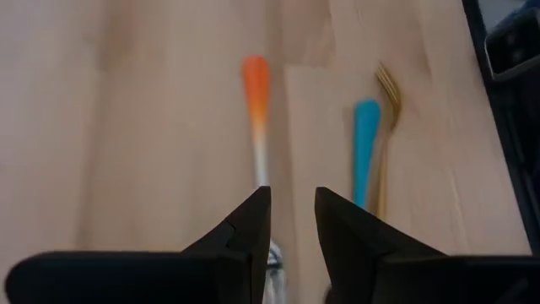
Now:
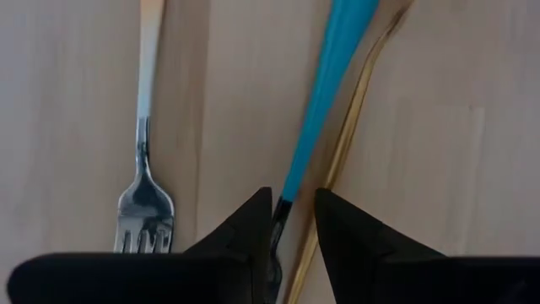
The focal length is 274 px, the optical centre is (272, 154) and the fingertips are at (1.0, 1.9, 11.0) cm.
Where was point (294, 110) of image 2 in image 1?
[348, 187]
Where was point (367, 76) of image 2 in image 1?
[385, 159]
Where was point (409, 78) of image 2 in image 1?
[410, 159]
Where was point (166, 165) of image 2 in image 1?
[276, 228]
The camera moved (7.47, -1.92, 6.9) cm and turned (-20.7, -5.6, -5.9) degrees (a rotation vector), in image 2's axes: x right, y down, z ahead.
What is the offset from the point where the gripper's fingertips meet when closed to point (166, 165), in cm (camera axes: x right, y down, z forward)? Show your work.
Match in image 1: (276, 228)
Lens distortion: small
Corrected for the turn = (276, 228) rotated by (20.7, 5.6, 5.9) degrees = (300, 129)
Shift in x = 300 - 166 = 134 px
Pixels from centre = 300 - 272 = 28 px
Depth = (focal length * move right - pixels from centre * move ahead) / shift = (274 * 7.47 - 28 * 6.9) / 134 = (2046.78 - 193.2) / 134 = 1853.58 / 134 = 13.8 cm
Right of the camera = (x - centre x) * depth / focal length = (166 - 272) * 13.8 / 274 = -5.3 cm
Down from the camera = (y - centre y) * depth / focal length = (165 - 154) * 13.8 / 274 = 0.6 cm
Offset = (right, down, depth) - fingertips = (-5.3, 0.6, 13.8) - (1.0, 1.9, 11.0) = (-6.3, -1.3, 2.8) cm
Between the fingers? no
